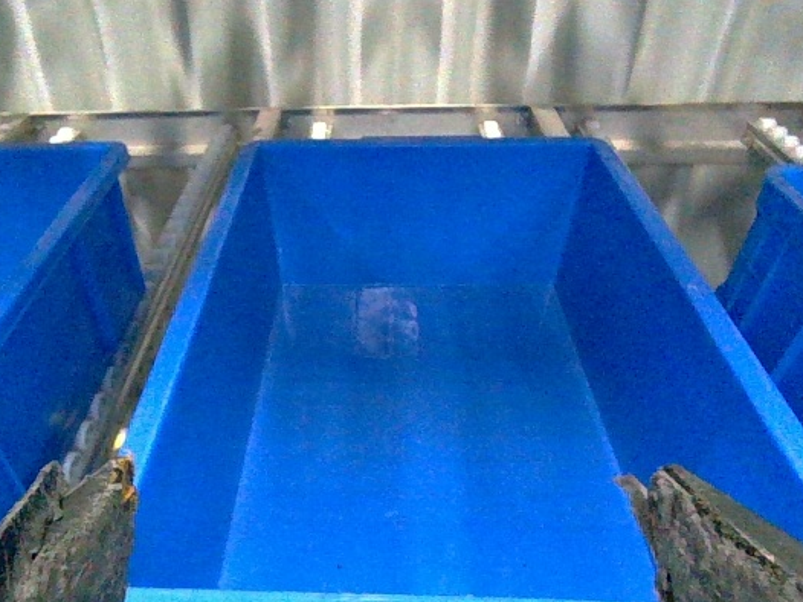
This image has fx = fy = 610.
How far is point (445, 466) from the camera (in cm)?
52.4
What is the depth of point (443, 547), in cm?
46.5
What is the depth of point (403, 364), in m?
0.629
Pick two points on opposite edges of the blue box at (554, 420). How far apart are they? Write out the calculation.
True size ≈ 35.5 cm
Endpoints: (133, 420), (796, 420)
Size in pixels = 796 - 133 = 663 px
